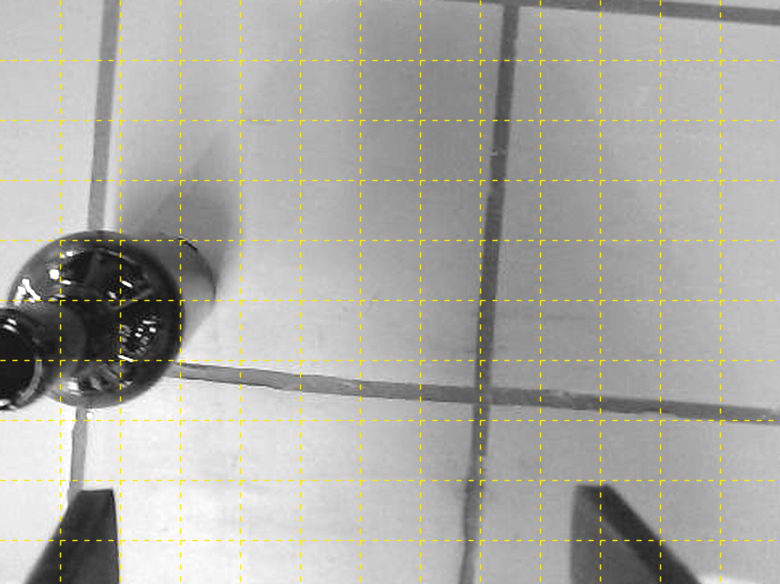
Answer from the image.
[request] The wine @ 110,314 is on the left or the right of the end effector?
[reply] left
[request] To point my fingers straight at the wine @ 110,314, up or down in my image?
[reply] up
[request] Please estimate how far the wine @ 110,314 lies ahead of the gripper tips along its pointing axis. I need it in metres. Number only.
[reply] 0.118
